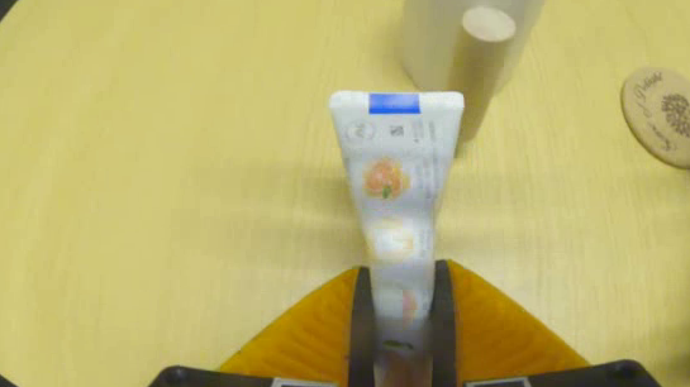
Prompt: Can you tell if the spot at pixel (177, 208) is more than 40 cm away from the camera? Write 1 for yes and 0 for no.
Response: 0

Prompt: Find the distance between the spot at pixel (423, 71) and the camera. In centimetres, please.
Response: Approximately 21.2 cm.

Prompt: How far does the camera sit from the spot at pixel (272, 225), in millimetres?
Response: Approximately 211 mm.

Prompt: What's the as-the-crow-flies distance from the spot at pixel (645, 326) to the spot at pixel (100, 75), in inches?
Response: Approximately 15.8 in.

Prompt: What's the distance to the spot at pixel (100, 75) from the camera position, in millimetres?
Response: Approximately 255 mm.

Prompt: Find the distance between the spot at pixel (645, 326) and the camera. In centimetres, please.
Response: Approximately 16.8 cm.

